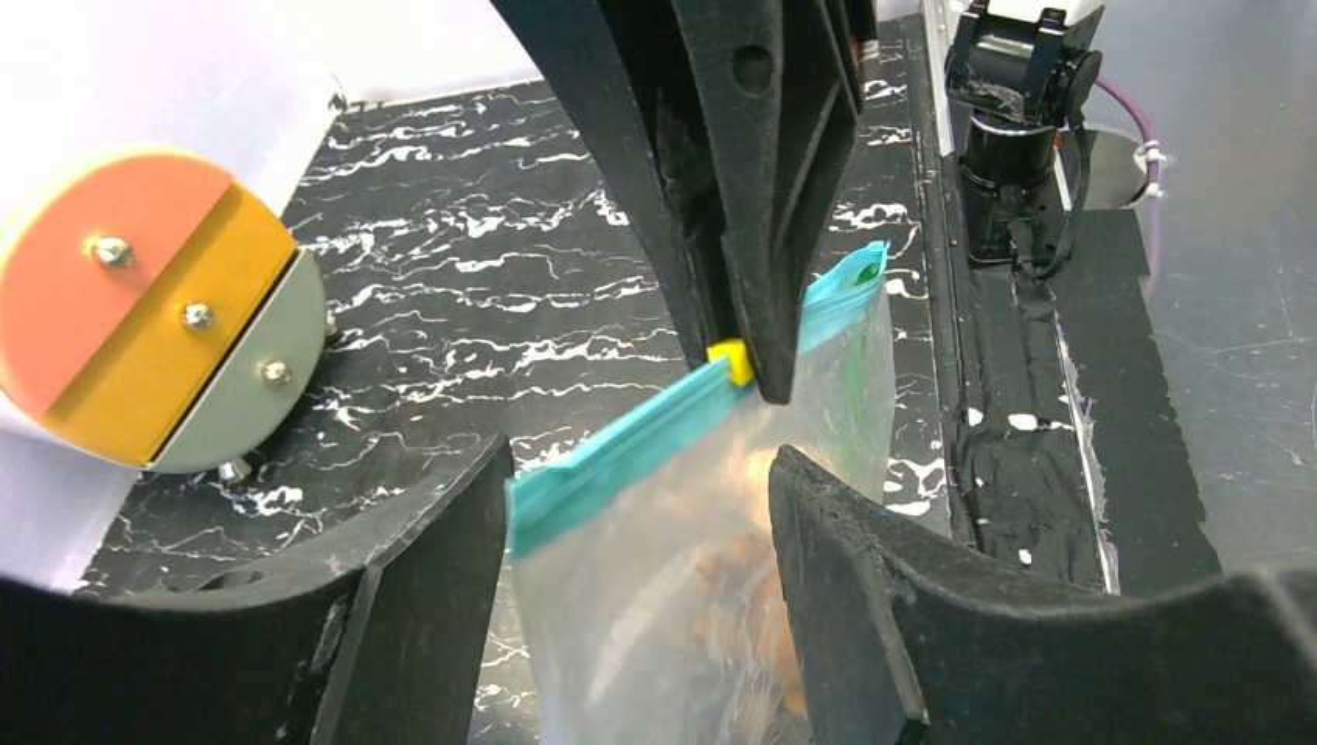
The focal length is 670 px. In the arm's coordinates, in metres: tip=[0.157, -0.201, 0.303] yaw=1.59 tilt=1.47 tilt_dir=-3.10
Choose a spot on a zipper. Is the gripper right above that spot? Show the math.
Zipper: at (646, 441)
Where the gripper would land: (759, 690)
Error right in the image ≈ 0.006 m, ignoring height (the point only appears left of the landing spot because of the viewpoint)
Error up in the image ≈ -0.003 m
Image right, in the arm's axes = (cos(yaw), sin(yaw)) = (cos(1.59), sin(1.59)) = (-0.019, 1.000)
Image up, in the arm's axes = (-sin(yaw), cos(yaw)) = (-1.000, -0.019)
Move = error right × image right + error up × image up = 0.006 × (-0.019, 1.000) + (-0.003) × (-1.000, -0.019) = (0.003, 0.006) m
New position = tip + move = (0.157, -0.201) + (0.003, 0.006) = (0.160, -0.195) m
Length of the move = √(0.003² + 0.006²) = 0.007 m
Lined up (within 0.02 m)? 0.007 < 0.02, so yes
